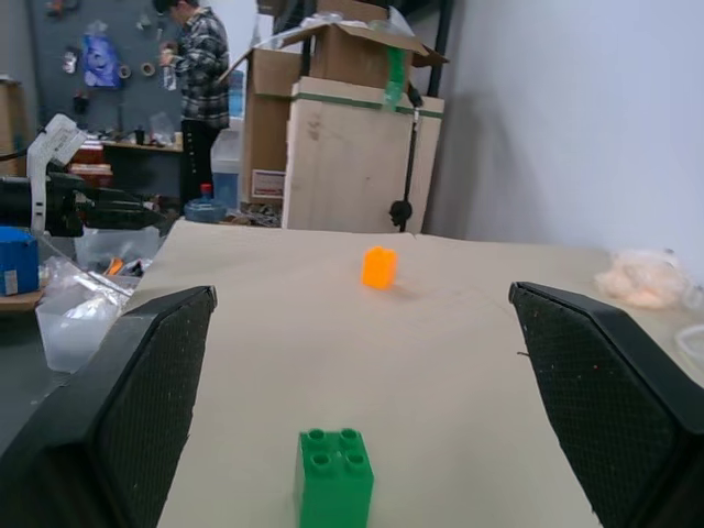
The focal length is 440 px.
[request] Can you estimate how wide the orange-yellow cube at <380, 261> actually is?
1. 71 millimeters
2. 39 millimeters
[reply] 2
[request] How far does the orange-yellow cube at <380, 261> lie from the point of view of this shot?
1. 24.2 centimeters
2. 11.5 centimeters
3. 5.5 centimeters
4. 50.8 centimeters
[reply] 4
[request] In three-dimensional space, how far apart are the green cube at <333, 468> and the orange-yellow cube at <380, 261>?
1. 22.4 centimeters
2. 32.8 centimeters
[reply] 2
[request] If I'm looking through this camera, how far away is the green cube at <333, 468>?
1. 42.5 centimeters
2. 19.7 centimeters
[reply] 2
